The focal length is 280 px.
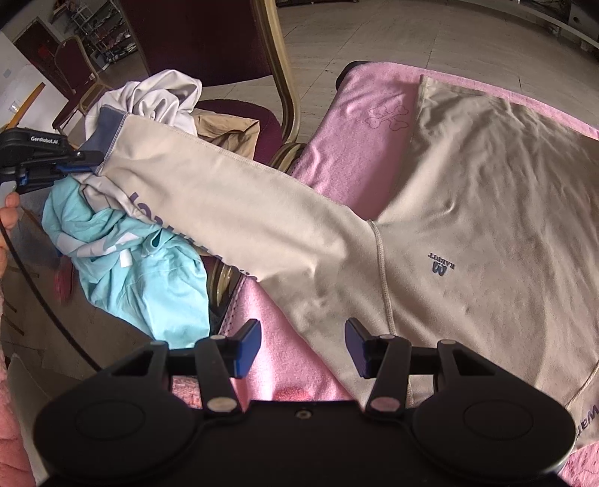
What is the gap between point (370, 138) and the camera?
409 millimetres

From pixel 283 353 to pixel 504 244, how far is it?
12.40 inches

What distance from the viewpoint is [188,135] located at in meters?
0.304

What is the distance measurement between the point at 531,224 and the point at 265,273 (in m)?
0.376

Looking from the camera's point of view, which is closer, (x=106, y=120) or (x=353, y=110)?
(x=106, y=120)

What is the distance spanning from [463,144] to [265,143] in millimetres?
311

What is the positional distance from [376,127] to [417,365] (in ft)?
1.378

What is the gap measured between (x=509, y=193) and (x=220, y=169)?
0.392 m

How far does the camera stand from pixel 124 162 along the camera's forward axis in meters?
0.271

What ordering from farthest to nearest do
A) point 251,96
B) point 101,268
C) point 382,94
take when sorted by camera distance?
point 251,96, point 382,94, point 101,268

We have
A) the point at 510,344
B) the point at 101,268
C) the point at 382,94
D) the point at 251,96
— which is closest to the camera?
the point at 510,344

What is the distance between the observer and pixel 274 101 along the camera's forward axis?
1.139 m

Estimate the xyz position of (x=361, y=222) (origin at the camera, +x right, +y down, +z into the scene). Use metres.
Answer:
(0.069, -0.044, 0.338)

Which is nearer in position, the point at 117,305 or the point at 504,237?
the point at 504,237

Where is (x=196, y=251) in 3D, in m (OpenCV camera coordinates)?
(-0.142, -0.008, 0.347)

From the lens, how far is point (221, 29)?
1.025 ft

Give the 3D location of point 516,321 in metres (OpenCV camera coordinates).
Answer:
(0.252, 0.075, 0.258)

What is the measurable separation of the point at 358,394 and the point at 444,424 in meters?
0.267

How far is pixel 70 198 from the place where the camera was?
28.4 centimetres

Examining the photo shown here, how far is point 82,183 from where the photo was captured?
286mm

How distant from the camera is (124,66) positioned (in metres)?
2.375

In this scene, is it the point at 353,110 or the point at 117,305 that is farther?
the point at 353,110

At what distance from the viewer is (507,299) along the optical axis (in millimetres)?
270
